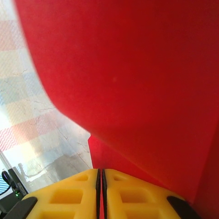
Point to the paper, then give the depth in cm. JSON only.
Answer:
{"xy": [146, 82], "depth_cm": 5.8}

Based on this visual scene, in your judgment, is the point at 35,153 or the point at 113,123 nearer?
the point at 113,123

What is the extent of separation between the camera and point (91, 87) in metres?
0.082

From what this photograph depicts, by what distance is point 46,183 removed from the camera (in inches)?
8.34

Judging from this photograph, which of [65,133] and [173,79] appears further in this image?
[65,133]

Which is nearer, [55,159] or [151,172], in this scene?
[151,172]

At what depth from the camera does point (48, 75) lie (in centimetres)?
11.0

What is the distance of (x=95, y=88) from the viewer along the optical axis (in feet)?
0.261

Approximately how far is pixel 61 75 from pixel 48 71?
0.015 metres

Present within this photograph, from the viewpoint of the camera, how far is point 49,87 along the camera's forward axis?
0.115m

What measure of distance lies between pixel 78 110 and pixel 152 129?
4.7cm

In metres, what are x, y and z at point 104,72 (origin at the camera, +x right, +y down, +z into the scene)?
(-0.002, -0.015, 0.071)

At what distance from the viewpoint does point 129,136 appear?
7.3 cm

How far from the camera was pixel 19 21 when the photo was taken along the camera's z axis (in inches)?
4.56

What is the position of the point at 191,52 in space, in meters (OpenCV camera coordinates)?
(0.020, -0.014, 0.045)

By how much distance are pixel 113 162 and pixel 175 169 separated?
0.034m

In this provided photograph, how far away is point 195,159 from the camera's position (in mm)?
55

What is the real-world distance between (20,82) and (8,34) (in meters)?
0.041
